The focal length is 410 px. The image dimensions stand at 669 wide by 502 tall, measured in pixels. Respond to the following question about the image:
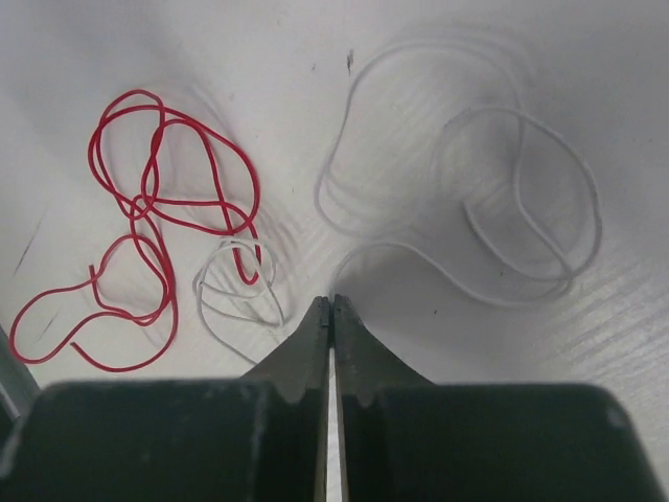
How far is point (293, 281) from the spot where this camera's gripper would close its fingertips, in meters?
0.02

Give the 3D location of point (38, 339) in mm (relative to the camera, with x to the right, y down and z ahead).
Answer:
(-180, 50, 245)

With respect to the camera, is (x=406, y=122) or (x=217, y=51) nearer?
(x=406, y=122)

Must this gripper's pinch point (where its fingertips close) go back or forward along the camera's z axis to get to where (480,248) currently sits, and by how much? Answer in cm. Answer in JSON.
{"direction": "back", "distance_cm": 2.4}

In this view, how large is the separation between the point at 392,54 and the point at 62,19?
164mm

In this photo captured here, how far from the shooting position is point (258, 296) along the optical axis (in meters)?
0.17

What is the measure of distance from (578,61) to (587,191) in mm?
35

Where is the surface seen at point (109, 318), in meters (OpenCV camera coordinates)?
(-0.118, 0.032, 0.211)

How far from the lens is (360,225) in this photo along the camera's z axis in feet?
0.47

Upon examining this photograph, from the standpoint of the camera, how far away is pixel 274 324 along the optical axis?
0.17 m

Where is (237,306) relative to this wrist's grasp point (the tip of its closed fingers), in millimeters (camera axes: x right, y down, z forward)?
(-40, 4, 23)

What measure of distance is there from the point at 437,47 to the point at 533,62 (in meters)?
0.03

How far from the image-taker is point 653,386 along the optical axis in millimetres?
112

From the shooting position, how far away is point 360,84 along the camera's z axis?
13.3 centimetres

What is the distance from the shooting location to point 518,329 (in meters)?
0.12

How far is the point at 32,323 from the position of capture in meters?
0.24

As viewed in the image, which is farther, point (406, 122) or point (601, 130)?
point (406, 122)

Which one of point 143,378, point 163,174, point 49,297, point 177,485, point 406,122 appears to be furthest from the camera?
point 49,297

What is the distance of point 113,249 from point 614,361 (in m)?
0.21

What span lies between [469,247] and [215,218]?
10.1cm

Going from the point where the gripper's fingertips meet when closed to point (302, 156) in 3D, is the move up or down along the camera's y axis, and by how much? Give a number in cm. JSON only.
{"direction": "up", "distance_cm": 5.4}

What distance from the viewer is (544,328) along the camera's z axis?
0.12 metres

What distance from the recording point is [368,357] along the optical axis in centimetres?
9.0

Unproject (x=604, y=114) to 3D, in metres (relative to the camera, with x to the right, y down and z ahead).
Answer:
(0.071, -0.037, 0.106)

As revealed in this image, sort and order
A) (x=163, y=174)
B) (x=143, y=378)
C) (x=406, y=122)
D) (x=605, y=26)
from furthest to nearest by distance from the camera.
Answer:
(x=143, y=378)
(x=163, y=174)
(x=406, y=122)
(x=605, y=26)

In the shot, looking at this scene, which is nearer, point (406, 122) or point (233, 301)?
point (406, 122)

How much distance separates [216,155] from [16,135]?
13.9 cm
